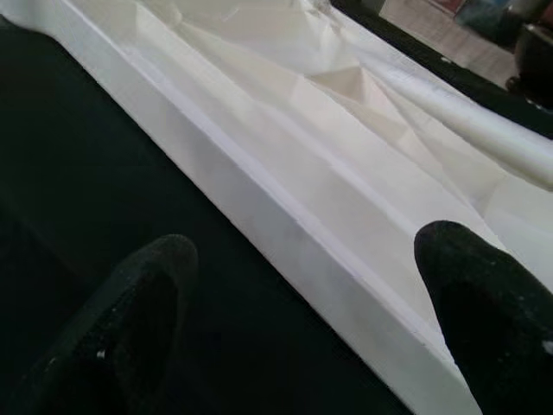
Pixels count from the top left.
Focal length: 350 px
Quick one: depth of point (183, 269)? 90 mm
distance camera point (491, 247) 78 mm
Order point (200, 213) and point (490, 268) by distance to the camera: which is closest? point (490, 268)
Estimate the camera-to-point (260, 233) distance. 165 mm
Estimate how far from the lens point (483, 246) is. 79 mm
